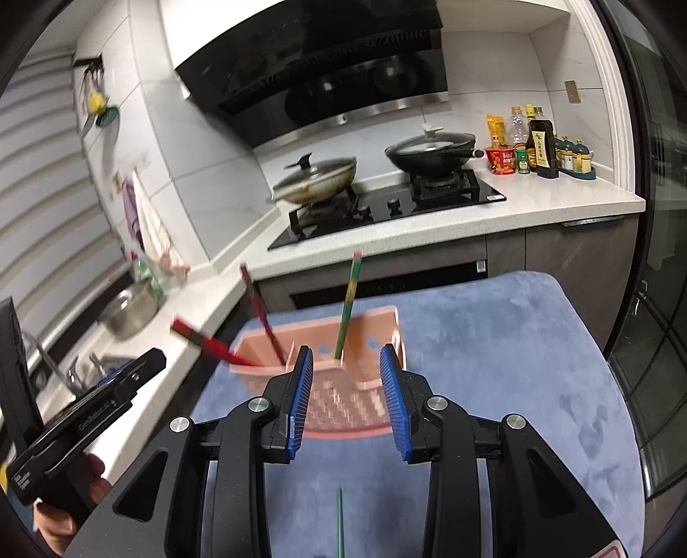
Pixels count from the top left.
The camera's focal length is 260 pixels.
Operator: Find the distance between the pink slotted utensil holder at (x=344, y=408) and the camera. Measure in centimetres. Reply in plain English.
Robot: Estimated at 26.6 cm.
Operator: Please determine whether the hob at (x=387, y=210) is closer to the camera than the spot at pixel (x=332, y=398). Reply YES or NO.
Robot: NO.
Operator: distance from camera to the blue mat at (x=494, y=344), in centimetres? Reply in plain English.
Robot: It's about 34.2 cm away.
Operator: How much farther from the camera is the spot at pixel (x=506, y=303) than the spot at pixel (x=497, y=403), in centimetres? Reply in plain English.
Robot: Something like 12.6 cm.
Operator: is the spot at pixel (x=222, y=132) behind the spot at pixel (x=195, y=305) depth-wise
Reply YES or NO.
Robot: YES.
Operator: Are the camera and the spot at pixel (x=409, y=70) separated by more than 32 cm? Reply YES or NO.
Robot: YES.
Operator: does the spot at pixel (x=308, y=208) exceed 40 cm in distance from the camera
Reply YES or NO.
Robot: YES.
